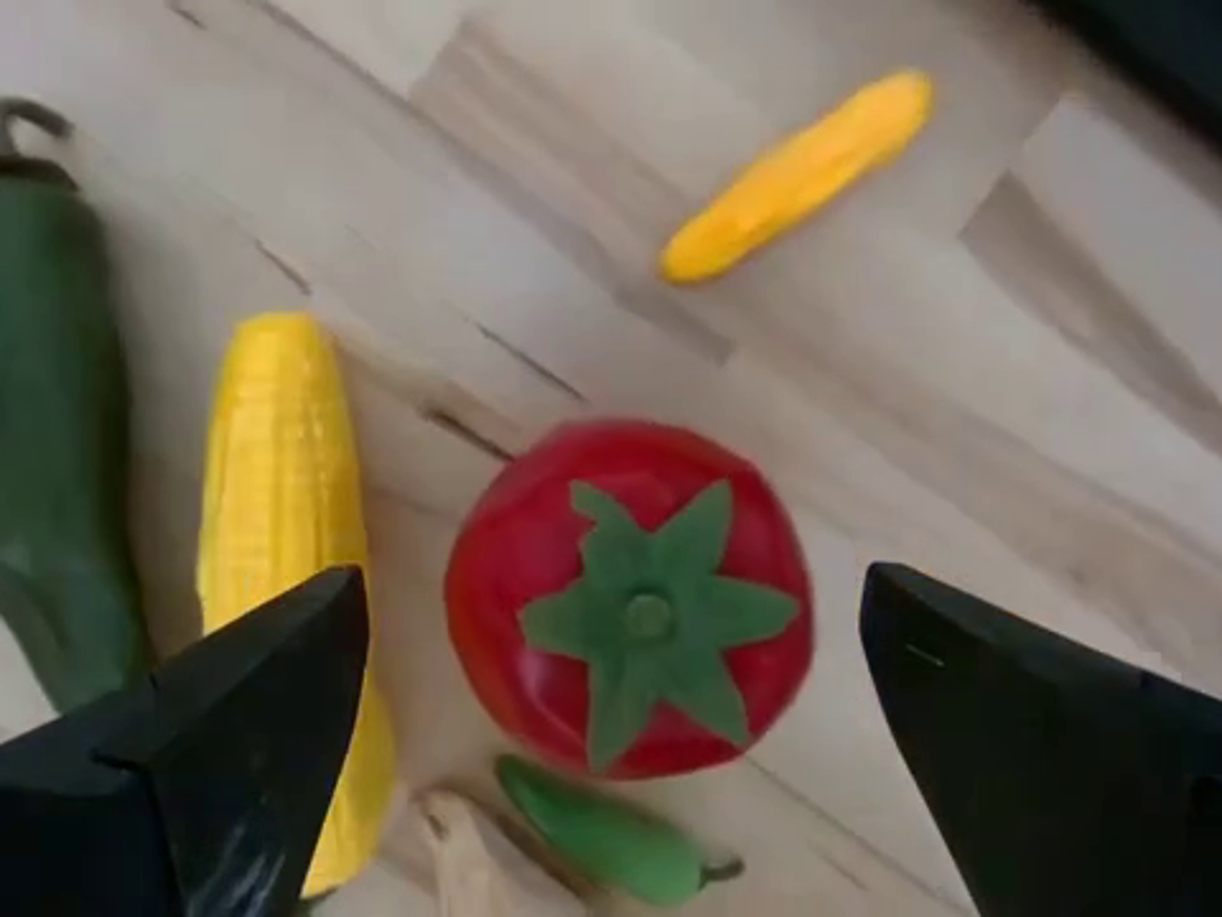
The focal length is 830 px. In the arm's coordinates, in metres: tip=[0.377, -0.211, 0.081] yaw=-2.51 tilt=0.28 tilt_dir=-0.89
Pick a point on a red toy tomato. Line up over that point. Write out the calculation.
Red toy tomato: at (627, 589)
Going straight down, the gripper lands at: (609, 571)
Gap right in the image ≈ 0.003 m
Gap up in the image ≈ -0.003 m
Image right, in the arm's axes = (cos(yaw), sin(yaw)) = (cos(-2.51), sin(-2.51)) = (-0.807, -0.590)
Image up, in the arm's axes = (-sin(yaw), cos(yaw)) = (0.590, -0.807)
Move = gap right × image right + gap up × image up = 0.003 × (-0.807, -0.590) + (-0.003) × (0.590, -0.807) = (-0.004, 0.001) m
Target = tip + move = (0.377, -0.211) + (-0.004, 0.001) = (0.373, -0.210) m
Length of the move = √((-0.004)² + 0.001²) = 0.004 m
Lined up before moving (within 0.02 m)? 0.004 < 0.02, so yes
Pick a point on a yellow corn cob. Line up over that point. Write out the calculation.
Yellow corn cob: at (283, 523)
Going straight down, the gripper lands at: (609, 571)
Gap right in the image ≈ -0.061 m
Gap up in the image ≈ 0.003 m
Image right, in the arm's axes = (cos(yaw), sin(yaw)) = (cos(-2.51), sin(-2.51)) = (-0.807, -0.590)
Image up, in the arm's axes = (-sin(yaw), cos(yaw)) = (0.590, -0.807)
Move = gap right × image right + gap up × image up = -0.061 × (-0.807, -0.590) + 0.003 × (0.590, -0.807) = (0.051, 0.034) m
Target = tip + move = (0.377, -0.211) + (0.051, 0.034) = (0.428, -0.177) m
Length of the move = √(0.051² + 0.034²) = 0.061 m
Lined up before moving (within 0.02 m)? 0.061 ≥ 0.02, so no
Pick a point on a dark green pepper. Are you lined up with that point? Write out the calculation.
Dark green pepper: at (1, 240)
Going straight down, the gripper lands at: (609, 571)
Gap right in the image ≈ -0.113 m
Gap up in the image ≈ 0.057 m
Image right, in the arm's axes = (cos(yaw), sin(yaw)) = (cos(-2.51), sin(-2.51)) = (-0.807, -0.590)
Image up, in the arm's axes = (-sin(yaw), cos(yaw)) = (0.590, -0.807)
Move = gap right × image right + gap up × image up = -0.113 × (-0.807, -0.590) + 0.057 × (0.590, -0.807) = (0.125, 0.021) m
Target = tip + move = (0.377, -0.211) + (0.125, 0.021) = (0.502, -0.190) m
Length of the move = √(0.125² + 0.021²) = 0.127 m
Lined up (within 0.02 m)? 0.127 ≥ 0.02, so no
